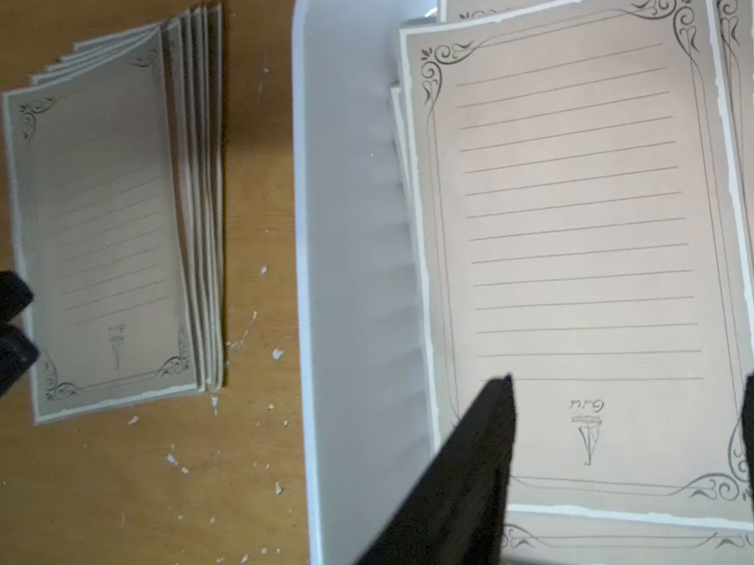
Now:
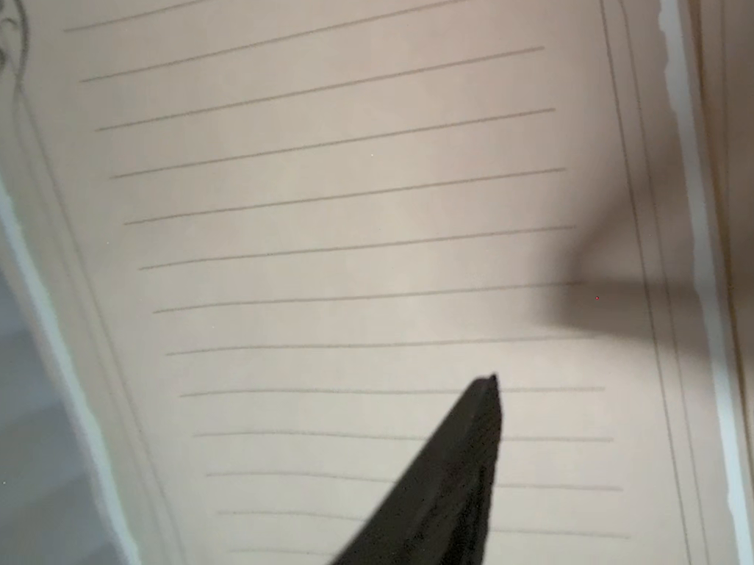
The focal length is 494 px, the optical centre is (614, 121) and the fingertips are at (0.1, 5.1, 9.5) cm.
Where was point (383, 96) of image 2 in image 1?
[596, 112]
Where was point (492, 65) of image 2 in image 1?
[646, 99]
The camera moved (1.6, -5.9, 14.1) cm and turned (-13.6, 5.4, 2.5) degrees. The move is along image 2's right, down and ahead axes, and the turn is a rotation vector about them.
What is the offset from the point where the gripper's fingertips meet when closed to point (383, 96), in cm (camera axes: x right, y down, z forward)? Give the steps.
In image 1: (596, 112)
Lens distortion: small
With the camera's turn undone = (596, 112) rotated by (13.6, -5.4, -2.5) degrees = (544, -7)
Disparity in x = 544 - 383 = 161 px
Pixels from centre = 544 - 614 = -70 px
Depth = (focal length * move right - pixels from centre * move ahead) / disparity = (494 * 1.6 - (-70) * 14.1) / 161 = (790.4 - (-987)) / 161 = 1777.4 / 161 = 11.0 cm
Right of the camera = (x - centre x) * depth / focal length = (383 - 614) * 11.0 / 494 = -5.1 cm
Down from the camera = (y - centre y) * depth / focal length = (96 - 121) * 11.0 / 494 = -0.6 cm
Offset = (right, down, depth) - fingertips = (-5.1, -0.6, 11.0) - (0.1, 5.1, 9.5) = (-5.2, -5.7, 1.5) cm
Is that point where the fingertips would close? no
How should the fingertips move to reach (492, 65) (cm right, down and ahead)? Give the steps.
In image 1: (646, 99)
Lens distortion: small
With the camera's turn undone = (646, 99) rotated by (13.6, -5.4, -2.5) degrees = (596, -22)
Disparity in x = 596 - 492 = 104 px
Pixels from centre = 596 - 614 = -18 px
Depth = (focal length * move right - pixels from centre * move ahead) / disparity = (494 * 1.6 - (-18) * 14.1) / 104 = (790.4 - (-253.8)) / 104 = 1044.2 / 104 = 10.0 cm
Right of the camera = (x - centre x) * depth / focal length = (492 - 614) * 10.0 / 494 = -2.5 cm
Down from the camera = (y - centre y) * depth / focal length = (65 - 121) * 10.0 / 494 = -1.1 cm
Offset = (right, down, depth) - fingertips = (-2.5, -1.1, 10.0) - (0.1, 5.1, 9.5) = (-2.6, -6.2, 0.5) cm
Is that point where the fingertips would close? no
